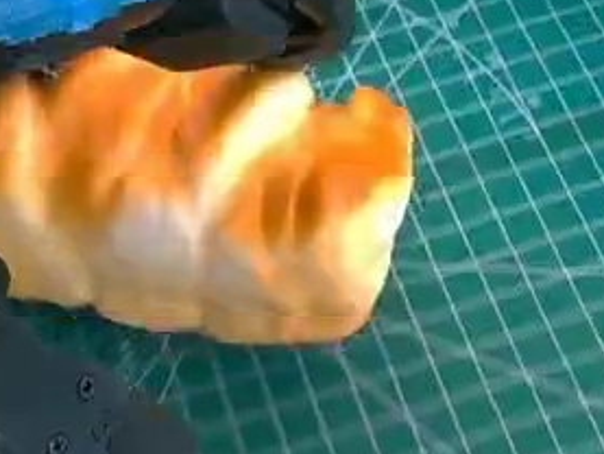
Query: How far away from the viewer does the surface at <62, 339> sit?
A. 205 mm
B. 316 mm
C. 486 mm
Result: A
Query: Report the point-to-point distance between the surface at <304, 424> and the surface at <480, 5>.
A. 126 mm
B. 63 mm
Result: A
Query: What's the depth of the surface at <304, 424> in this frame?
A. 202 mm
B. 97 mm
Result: A
